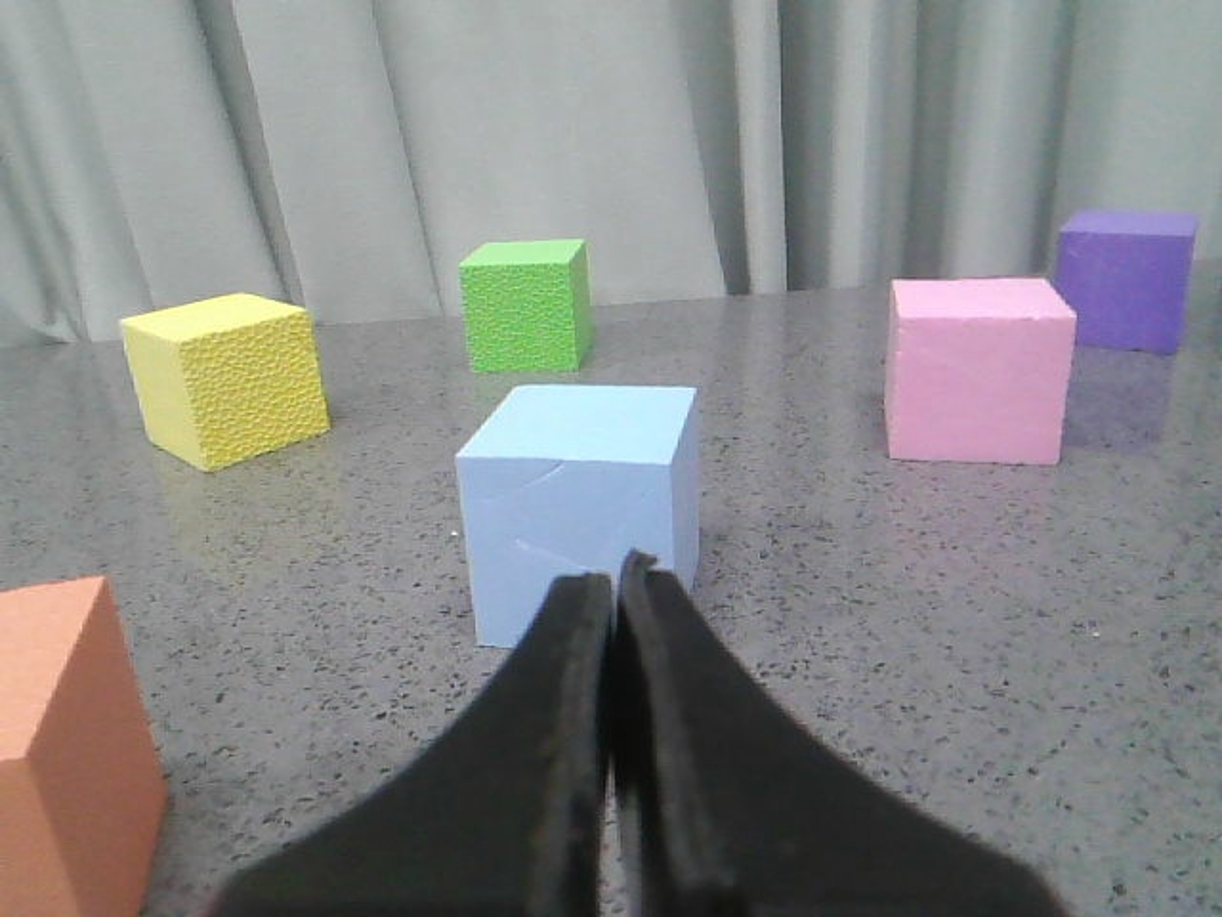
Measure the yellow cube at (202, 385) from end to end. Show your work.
Actual size ≈ 8.1 cm
Edge pixels: (140, 400), (317, 360)
Size in the image = √((317 - 140)² + (400 - 360)²) = 181 px
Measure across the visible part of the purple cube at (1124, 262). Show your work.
Actual size ≈ 7.4 cm
Edge pixels: (1114, 348), (1130, 212)
Size in the image = √((1130 - 1114)² + (348 - 212)²) = 137 px
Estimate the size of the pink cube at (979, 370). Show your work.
Actual size ≈ 7.7 cm
Edge pixels: (976, 462), (983, 280)
Size in the image = √((983 - 976)² + (462 - 280)²) = 182 px
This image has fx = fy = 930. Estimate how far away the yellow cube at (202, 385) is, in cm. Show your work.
Depth = focal length · actual size / size in the image = 930 · 8.1 / 181 = 41.6 cm
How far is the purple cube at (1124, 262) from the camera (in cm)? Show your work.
Depth = focal length · actual size / size in the image = 930 · 7.4 / 137 = 50.2 cm
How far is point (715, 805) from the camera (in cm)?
6.7
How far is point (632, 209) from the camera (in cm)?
61.9
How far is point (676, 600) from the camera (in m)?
0.109
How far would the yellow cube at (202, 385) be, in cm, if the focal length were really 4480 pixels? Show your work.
Depth = focal length · actual size / size in the image = 4480 · 8.1 / 181 = 200.5 cm
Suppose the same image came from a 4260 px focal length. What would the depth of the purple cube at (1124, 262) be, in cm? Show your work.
Depth = focal length · actual size / size in the image = 4260 · 7.4 / 137 = 230.1 cm
